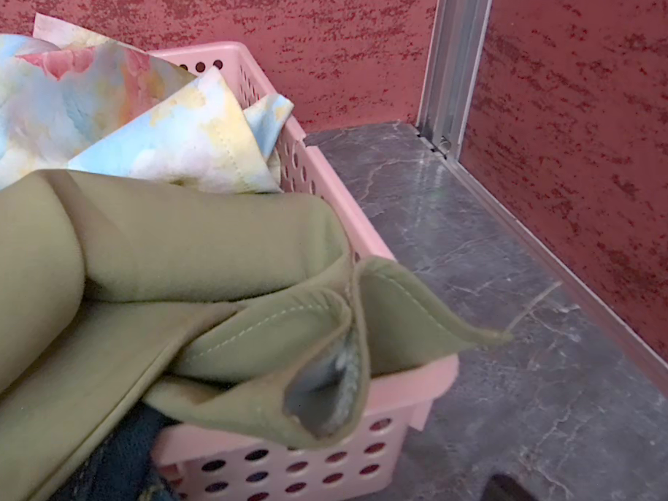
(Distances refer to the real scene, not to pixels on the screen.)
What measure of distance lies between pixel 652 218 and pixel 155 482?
1.099 ft

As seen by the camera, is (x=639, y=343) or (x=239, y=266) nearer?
(x=239, y=266)

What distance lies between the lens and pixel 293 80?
46.2cm

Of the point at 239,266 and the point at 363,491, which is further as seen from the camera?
the point at 363,491

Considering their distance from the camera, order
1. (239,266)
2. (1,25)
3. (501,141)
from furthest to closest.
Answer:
(501,141) → (1,25) → (239,266)

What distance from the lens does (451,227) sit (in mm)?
365

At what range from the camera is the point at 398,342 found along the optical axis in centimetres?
16.1

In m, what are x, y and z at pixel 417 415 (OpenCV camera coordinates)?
(0.026, 0.054, 0.185)

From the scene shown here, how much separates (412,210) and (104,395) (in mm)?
288

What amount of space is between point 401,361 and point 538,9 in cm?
34.0

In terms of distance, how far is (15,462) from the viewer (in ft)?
0.332

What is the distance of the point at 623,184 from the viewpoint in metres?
0.364

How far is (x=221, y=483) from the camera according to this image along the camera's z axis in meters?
0.173

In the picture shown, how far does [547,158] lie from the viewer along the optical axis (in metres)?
0.422

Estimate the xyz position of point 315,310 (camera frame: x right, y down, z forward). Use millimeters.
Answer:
(-7, 16, 144)

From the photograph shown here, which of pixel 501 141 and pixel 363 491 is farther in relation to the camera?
pixel 501 141

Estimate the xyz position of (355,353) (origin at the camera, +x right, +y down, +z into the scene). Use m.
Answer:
(0.004, 0.022, 0.119)

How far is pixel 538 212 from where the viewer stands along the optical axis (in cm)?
44.0

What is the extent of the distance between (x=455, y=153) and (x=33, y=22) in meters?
0.402

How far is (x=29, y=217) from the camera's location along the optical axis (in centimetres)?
12.4

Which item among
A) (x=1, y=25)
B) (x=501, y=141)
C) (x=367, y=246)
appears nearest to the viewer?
(x=367, y=246)

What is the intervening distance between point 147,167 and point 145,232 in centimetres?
4.3
